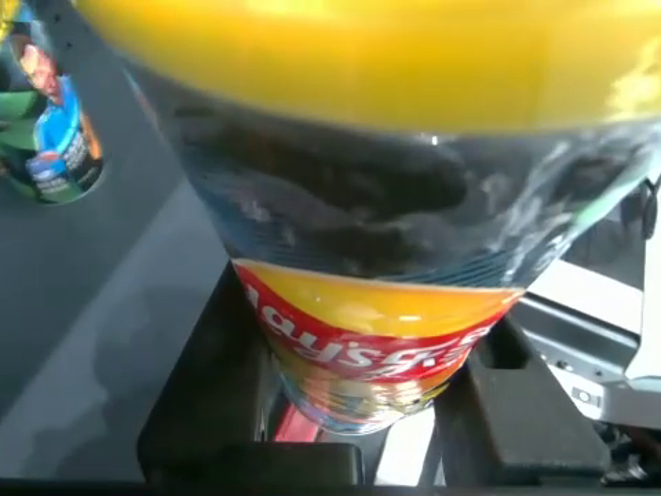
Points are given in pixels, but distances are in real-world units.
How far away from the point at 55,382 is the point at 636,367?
1.652ft

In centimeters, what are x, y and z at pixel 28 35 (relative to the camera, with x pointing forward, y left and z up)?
(23.0, 15.8, 11.2)

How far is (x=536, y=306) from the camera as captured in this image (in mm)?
461

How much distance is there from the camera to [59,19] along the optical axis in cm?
37.4

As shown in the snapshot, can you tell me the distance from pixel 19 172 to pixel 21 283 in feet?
0.228

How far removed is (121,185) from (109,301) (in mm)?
94

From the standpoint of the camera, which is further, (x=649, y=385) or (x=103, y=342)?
(x=649, y=385)

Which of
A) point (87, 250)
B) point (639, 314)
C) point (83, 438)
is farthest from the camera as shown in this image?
point (639, 314)

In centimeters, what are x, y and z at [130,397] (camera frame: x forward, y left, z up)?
(24.8, 11.2, -8.4)

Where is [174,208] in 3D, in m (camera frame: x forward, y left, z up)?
(0.320, 0.112, 0.028)

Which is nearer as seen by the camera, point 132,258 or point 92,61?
point 132,258

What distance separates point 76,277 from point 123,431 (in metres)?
0.105

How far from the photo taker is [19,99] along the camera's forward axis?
0.785 feet

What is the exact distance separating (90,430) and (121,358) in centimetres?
4.1

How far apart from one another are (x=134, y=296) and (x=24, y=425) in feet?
0.294

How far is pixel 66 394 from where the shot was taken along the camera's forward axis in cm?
24.4

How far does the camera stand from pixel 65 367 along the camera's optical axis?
0.252m

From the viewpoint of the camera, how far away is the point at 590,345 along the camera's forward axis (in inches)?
18.23

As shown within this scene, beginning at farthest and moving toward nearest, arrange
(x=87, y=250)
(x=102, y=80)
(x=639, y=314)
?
(x=639, y=314) > (x=102, y=80) > (x=87, y=250)

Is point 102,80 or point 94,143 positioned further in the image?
point 102,80

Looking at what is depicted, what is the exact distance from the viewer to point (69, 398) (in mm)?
244

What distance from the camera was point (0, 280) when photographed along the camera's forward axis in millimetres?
276

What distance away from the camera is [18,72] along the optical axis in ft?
0.758
